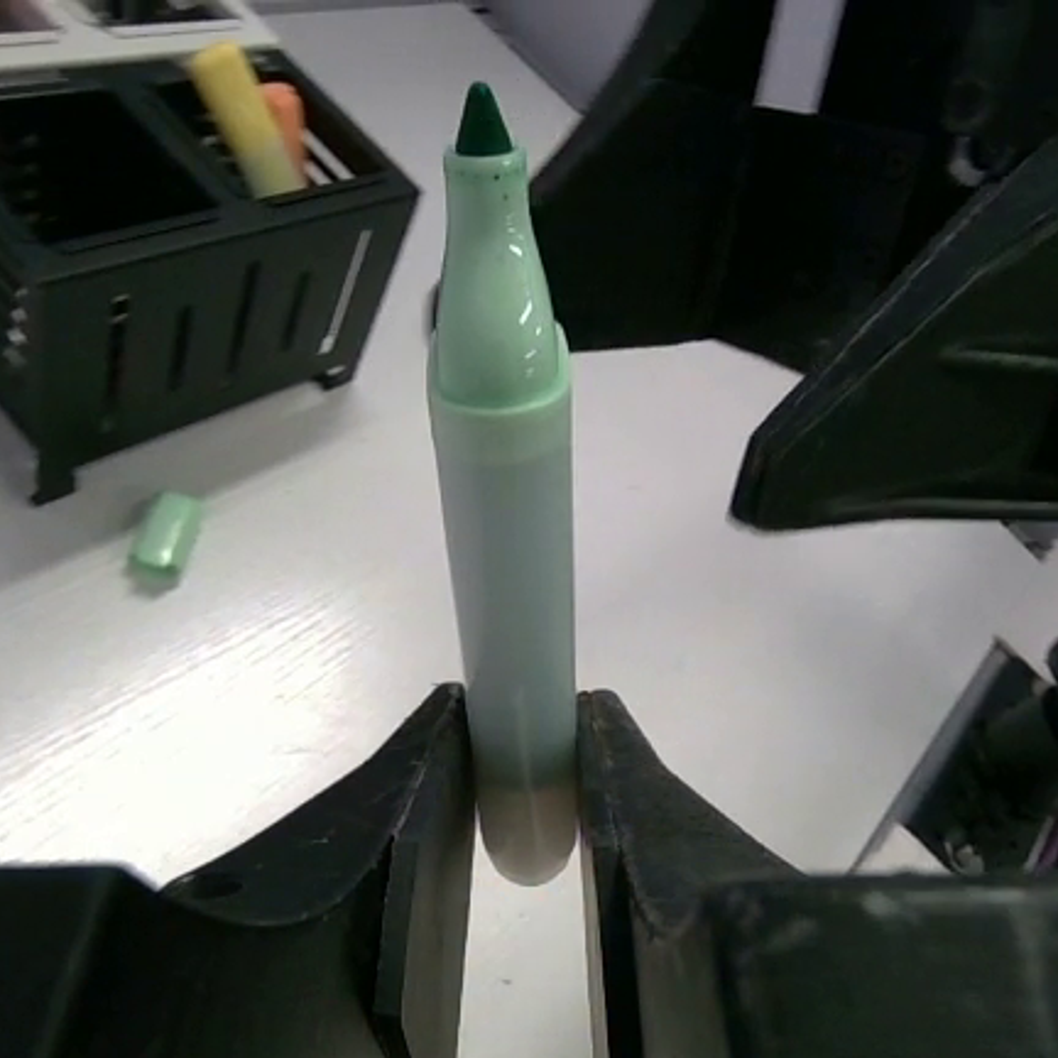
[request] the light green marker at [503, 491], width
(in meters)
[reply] Something like 0.013 meters.
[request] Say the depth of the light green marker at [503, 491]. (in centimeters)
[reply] About 9.6 centimeters from the camera.
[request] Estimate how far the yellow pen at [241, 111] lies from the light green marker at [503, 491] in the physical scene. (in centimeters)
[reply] ~40.8 centimeters
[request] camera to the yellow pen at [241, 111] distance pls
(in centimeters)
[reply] Around 42.0 centimeters.
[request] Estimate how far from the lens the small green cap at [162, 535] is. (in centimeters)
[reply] Roughly 42.2 centimeters.
